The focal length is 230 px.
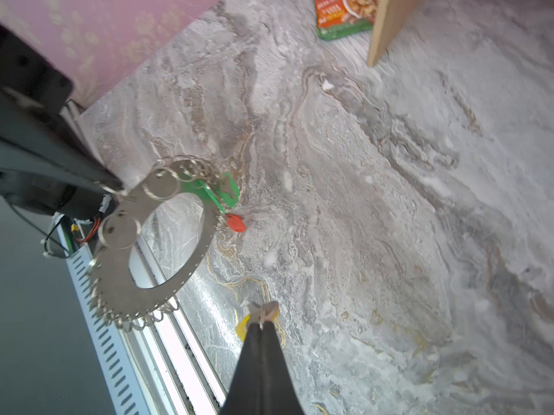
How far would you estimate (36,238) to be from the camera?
1.309 feet

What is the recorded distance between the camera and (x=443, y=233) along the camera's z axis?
0.987ft

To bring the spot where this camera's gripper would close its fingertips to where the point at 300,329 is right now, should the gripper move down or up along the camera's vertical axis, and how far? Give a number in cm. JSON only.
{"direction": "down", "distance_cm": 9.0}

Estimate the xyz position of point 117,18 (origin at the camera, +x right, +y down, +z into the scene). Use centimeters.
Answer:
(-35.9, -39.6, 48.8)

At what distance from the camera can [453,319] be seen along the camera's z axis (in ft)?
0.89

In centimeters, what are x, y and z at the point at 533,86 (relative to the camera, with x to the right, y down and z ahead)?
(35.1, -15.6, 34.4)

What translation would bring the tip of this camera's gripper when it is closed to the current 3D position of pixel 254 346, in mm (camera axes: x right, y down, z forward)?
(0, -4, -16)

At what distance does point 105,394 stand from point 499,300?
1.596ft

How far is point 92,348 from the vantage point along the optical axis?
12.55 inches

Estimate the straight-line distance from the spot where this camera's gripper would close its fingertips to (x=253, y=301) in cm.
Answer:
22.3

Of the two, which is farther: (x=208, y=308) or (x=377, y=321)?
(x=208, y=308)

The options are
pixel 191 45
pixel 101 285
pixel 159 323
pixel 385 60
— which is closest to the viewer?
pixel 101 285

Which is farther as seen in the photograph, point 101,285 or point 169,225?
point 169,225

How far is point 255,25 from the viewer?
490mm

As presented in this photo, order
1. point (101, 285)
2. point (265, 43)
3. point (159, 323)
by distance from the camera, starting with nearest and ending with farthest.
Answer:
point (101, 285) → point (159, 323) → point (265, 43)

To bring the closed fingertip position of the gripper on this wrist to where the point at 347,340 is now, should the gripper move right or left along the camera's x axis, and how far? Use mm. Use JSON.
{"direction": "right", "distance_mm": 88}

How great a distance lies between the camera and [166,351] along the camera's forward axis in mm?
304

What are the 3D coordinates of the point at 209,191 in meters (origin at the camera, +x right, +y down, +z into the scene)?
(-0.059, -0.013, 0.198)

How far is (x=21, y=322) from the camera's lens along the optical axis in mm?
348

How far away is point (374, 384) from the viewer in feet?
0.86

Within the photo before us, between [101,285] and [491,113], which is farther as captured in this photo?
[491,113]

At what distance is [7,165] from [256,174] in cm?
28.2

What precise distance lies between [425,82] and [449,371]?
364mm

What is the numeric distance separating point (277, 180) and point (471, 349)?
285 millimetres

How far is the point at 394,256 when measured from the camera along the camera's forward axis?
11.83 inches

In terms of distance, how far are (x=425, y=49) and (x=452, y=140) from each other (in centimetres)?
16.5

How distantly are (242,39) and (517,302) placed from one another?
576mm
